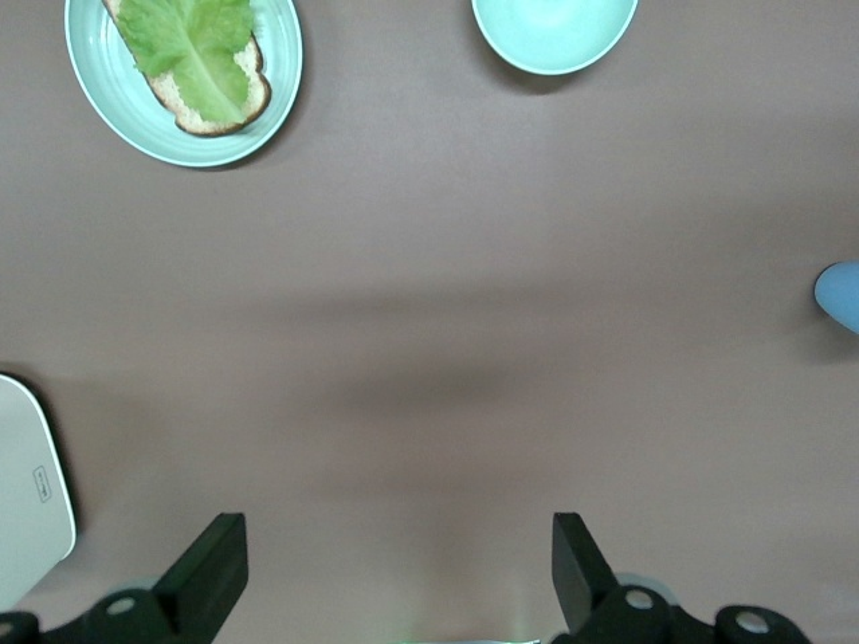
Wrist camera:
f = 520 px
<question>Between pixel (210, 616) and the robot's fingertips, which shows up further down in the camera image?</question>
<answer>pixel (210, 616)</answer>
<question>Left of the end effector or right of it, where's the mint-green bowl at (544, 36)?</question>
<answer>right</answer>
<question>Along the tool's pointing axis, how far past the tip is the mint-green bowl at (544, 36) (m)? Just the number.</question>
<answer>0.321</answer>
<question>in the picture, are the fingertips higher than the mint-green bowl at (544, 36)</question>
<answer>no</answer>
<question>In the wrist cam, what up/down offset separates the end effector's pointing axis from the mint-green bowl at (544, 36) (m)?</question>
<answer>0.294 up</answer>
